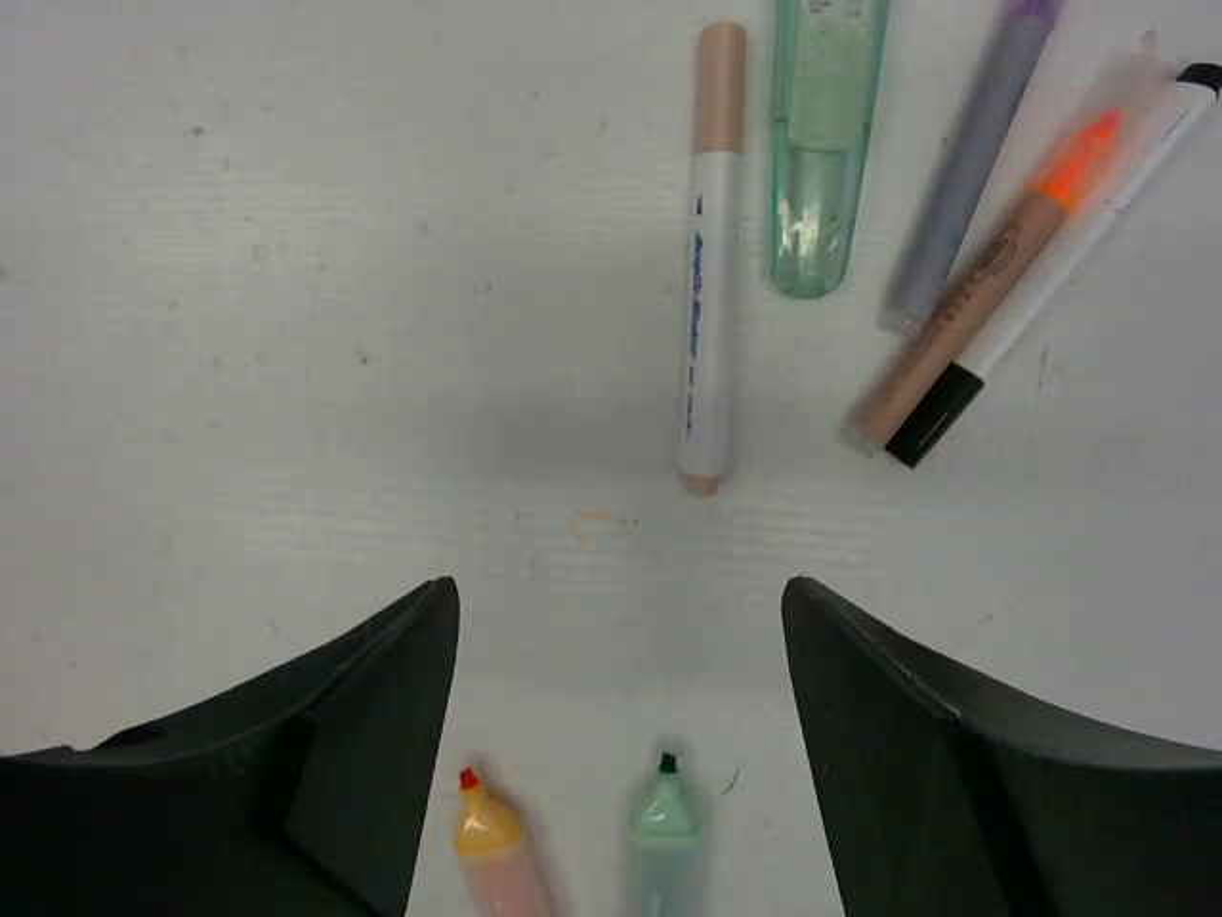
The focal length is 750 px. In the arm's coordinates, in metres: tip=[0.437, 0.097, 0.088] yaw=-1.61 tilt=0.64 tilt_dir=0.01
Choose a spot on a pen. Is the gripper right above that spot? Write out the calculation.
Pen: at (1186, 104)
Where the gripper would land: (633, 467)
Offset right in the image ≈ 0.144 m
Offset up in the image ≈ 0.100 m
Image right, in the arm's axes = (cos(yaw), sin(yaw)) = (cos(-1.61), sin(-1.61)) = (-0.039, -0.999)
Image up, in the arm's axes = (-sin(yaw), cos(yaw)) = (0.999, -0.039)
Move = offset right × image right + offset up × image up = 0.144 × (-0.039, -0.999) + 0.100 × (0.999, -0.039) = (0.094, -0.148) m
Goal = tip + move = (0.437, 0.097) + (0.094, -0.148) = (0.531, -0.051) m
Length of the move = √(0.094² + (-0.148)²) = 0.175 m
Lined up (within 0.02 m)? 0.175 ≥ 0.02, so no
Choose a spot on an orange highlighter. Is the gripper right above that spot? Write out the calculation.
Orange highlighter: at (489, 831)
Where the gripper would land: (633, 467)
Offset right in the image ≈ -0.047 m
Offset up in the image ≈ -0.121 m
Image right, in the arm's axes = (cos(yaw), sin(yaw)) = (cos(-1.61), sin(-1.61)) = (-0.039, -0.999)
Image up, in the arm's axes = (-sin(yaw), cos(yaw)) = (0.999, -0.039)
Move = offset right × image right + offset up × image up = -0.047 × (-0.039, -0.999) + (-0.121) × (0.999, -0.039) = (-0.119, 0.052) m
Goal = tip + move = (0.437, 0.097) + (-0.119, 0.052) = (0.318, 0.149) m
Length of the move = √((-0.119)² + 0.052²) = 0.130 m
Lined up (within 0.02 m)? 0.130 ≥ 0.02, so no
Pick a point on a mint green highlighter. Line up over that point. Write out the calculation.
Mint green highlighter: at (829, 39)
Where the gripper would land: (633, 467)
Offset right in the image ≈ 0.051 m
Offset up in the image ≈ 0.115 m
Image right, in the arm's axes = (cos(yaw), sin(yaw)) = (cos(-1.61), sin(-1.61)) = (-0.039, -0.999)
Image up, in the arm's axes = (-sin(yaw), cos(yaw)) = (0.999, -0.039)
Move = offset right × image right + offset up × image up = 0.051 × (-0.039, -0.999) + 0.115 × (0.999, -0.039) = (0.113, -0.055) m
Goal = tip + move = (0.437, 0.097) + (0.113, -0.055) = (0.550, 0.042) m
Length of the move = √(0.113² + (-0.055)²) = 0.126 m
Already lined up (within 0.02 m)? 0.126 ≥ 0.02, so no
